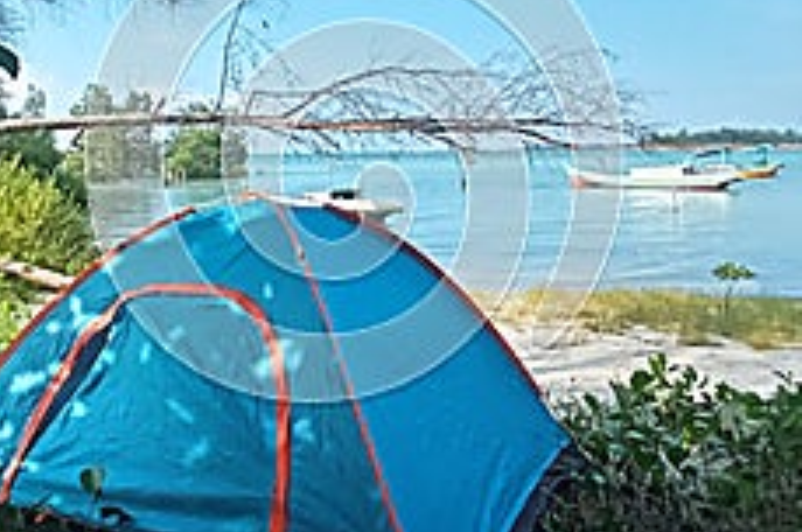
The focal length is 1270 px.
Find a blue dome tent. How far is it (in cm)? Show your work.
Position in the image: (278, 414)
Edges: (19, 337), (544, 498)
Size in the image = √((544 − 19)² + (498 − 337)²) = 549 px
True size ≈ 205.0 cm
Depth = focal length × true size ÷ size in the image = 1270 × 205.0 ÷ 549 = 474.2 cm
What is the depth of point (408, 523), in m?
4.322
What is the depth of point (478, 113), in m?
5.905
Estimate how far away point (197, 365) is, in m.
4.748
